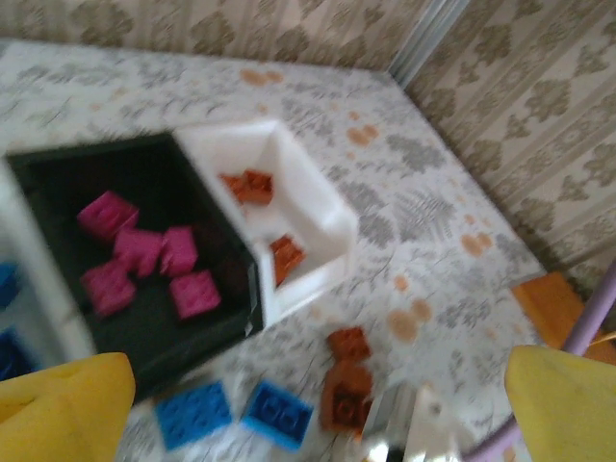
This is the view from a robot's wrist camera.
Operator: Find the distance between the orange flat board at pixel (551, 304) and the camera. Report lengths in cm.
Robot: 53.4 centimetres
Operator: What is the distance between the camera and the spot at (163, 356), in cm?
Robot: 25.0 centimetres
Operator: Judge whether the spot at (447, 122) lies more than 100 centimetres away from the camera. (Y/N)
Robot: N
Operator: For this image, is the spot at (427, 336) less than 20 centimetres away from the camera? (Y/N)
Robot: N
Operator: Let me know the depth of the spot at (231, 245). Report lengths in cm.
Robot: 28.8 centimetres
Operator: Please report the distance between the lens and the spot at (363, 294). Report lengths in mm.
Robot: 416 millimetres
